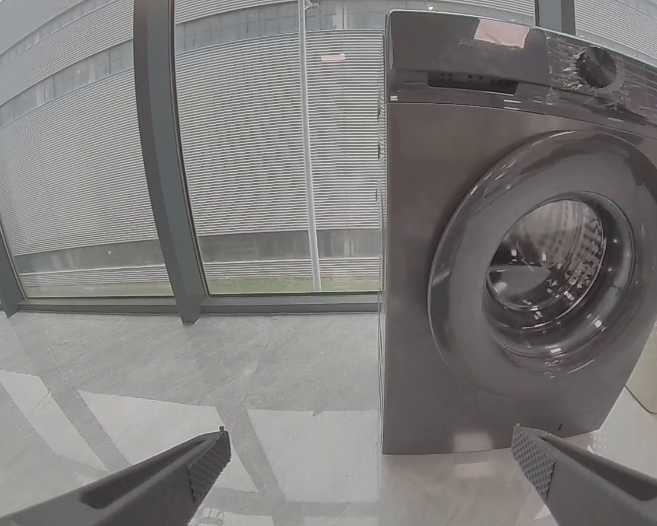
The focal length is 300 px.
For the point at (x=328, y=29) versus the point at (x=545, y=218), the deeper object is the point at (x=328, y=29).
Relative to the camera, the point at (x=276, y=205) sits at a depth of 118.7 cm.
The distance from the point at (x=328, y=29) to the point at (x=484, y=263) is 100.3 cm.
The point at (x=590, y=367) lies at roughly 45.1 cm from the camera.
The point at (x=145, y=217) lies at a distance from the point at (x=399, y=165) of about 123.9 cm.
